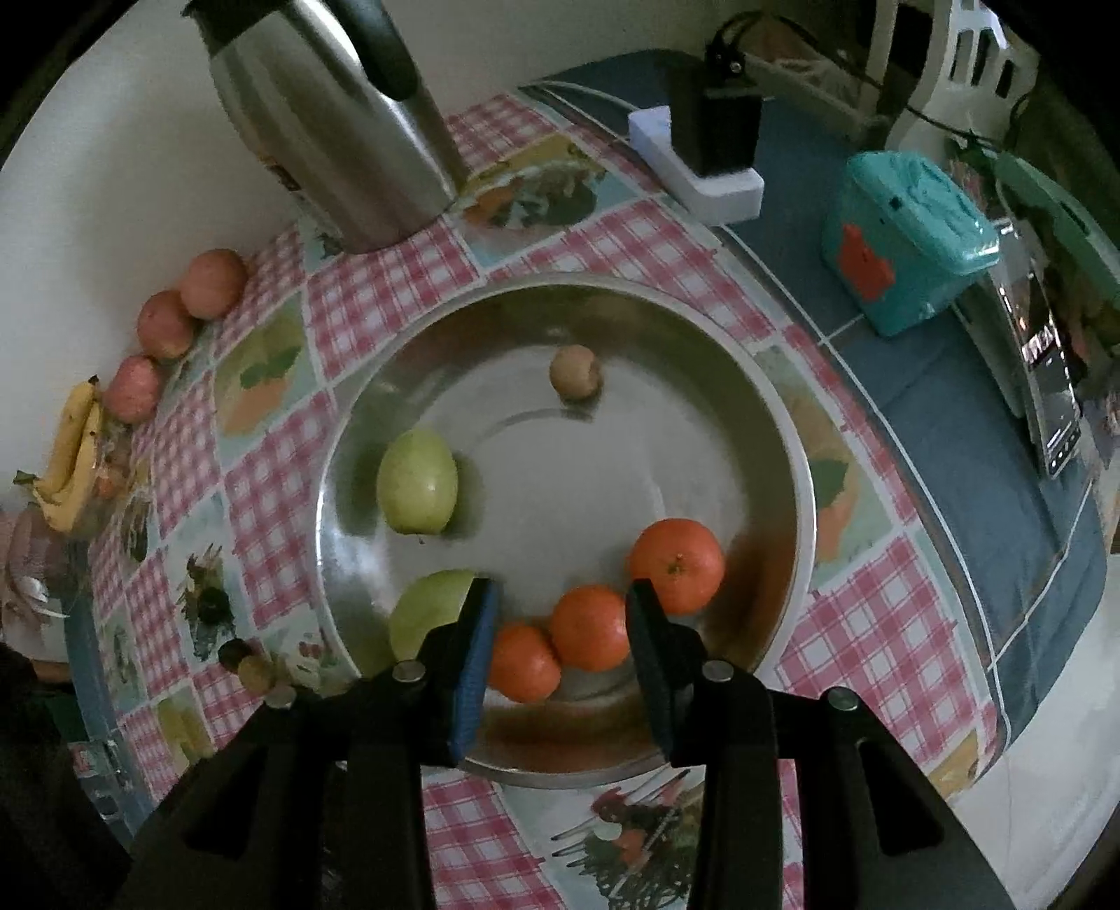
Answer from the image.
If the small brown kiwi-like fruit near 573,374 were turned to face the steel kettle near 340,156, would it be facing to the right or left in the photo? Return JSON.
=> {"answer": "left"}
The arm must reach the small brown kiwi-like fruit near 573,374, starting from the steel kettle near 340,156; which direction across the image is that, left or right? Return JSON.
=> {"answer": "right"}
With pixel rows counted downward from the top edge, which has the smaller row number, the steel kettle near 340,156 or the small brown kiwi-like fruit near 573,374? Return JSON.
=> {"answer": "the steel kettle"}
